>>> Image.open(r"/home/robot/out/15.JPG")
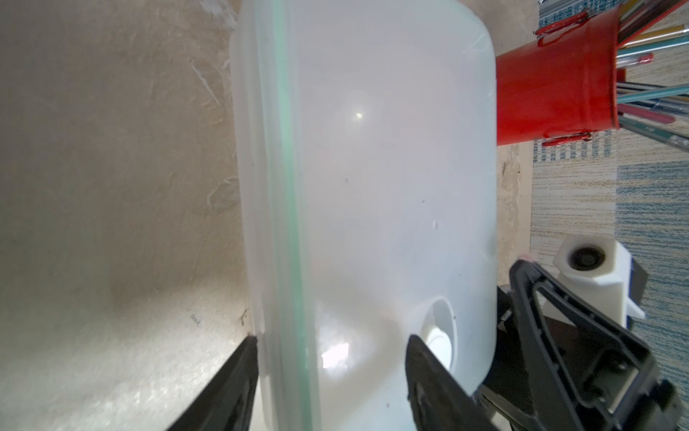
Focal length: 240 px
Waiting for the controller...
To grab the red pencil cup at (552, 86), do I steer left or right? To grasp the red pencil cup at (552, 86), the jaws have to slide right.
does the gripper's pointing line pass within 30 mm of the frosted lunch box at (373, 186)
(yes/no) No.
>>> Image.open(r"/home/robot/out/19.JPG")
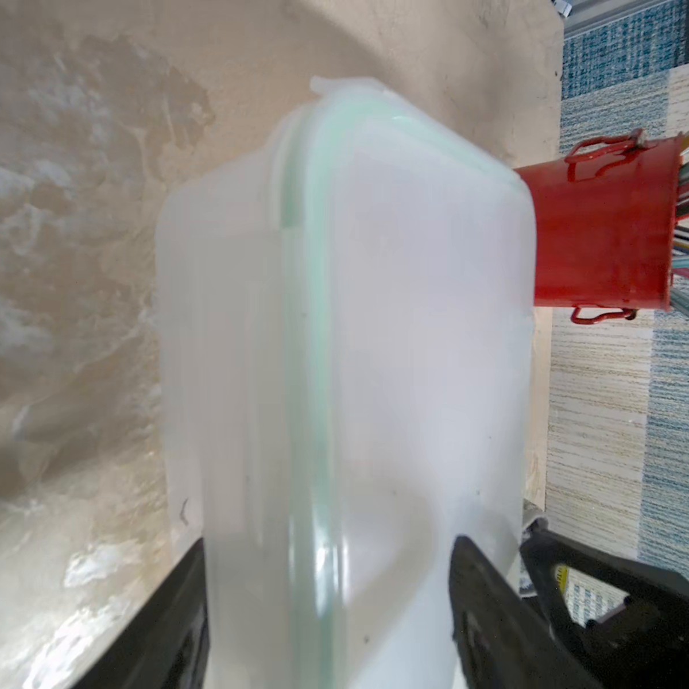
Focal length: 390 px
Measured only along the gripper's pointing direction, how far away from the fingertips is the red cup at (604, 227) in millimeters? The approach depth from the fingertips to the red cup at (604, 227) is about 149 mm.
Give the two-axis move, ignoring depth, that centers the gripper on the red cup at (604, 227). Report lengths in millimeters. To center the red cup at (604, 227) on the tool axis, the gripper moves 146 mm right and 42 mm up.
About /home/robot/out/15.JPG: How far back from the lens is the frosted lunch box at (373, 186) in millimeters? Measured from the camera, the frosted lunch box at (373, 186) is 104 mm away.
